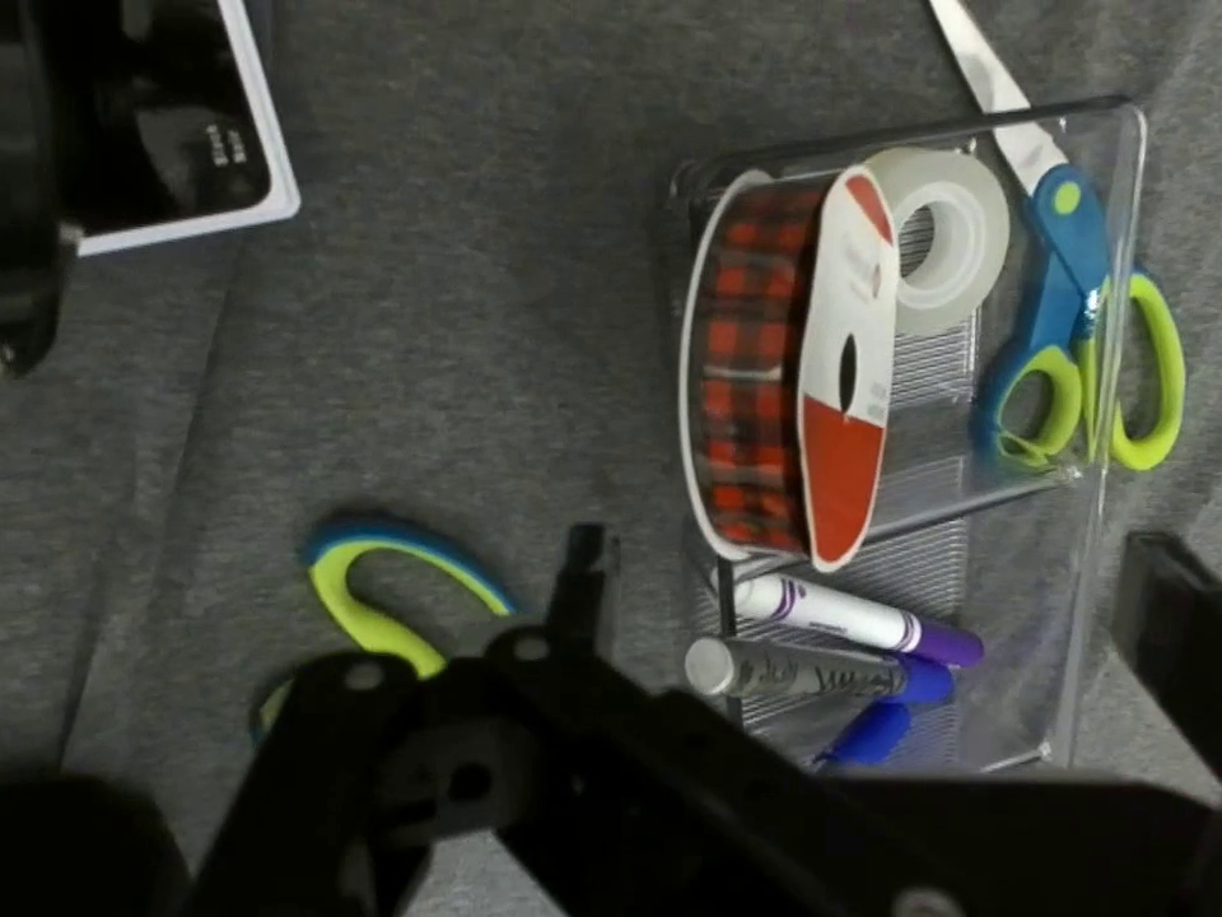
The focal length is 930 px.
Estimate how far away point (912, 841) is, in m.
0.078
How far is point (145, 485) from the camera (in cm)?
23.7
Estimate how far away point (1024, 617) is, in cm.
38.1
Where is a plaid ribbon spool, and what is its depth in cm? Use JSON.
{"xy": [761, 246], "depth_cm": 20.4}
